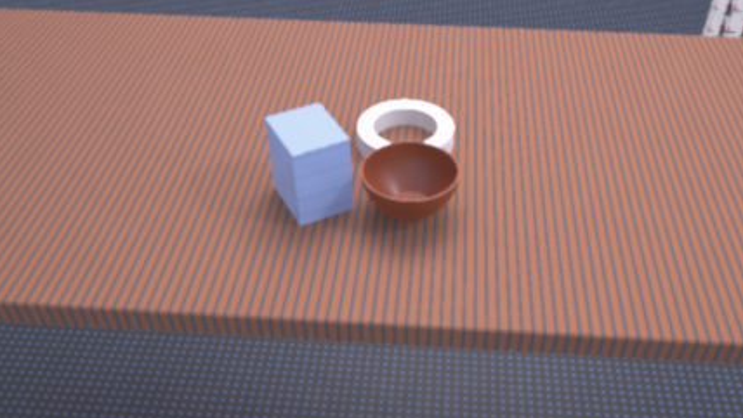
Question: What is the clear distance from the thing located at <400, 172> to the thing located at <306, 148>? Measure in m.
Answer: 0.009

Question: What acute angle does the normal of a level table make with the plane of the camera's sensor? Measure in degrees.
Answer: 40

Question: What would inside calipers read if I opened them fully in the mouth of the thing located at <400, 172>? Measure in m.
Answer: 0.098

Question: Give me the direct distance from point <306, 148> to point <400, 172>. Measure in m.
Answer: 0.127

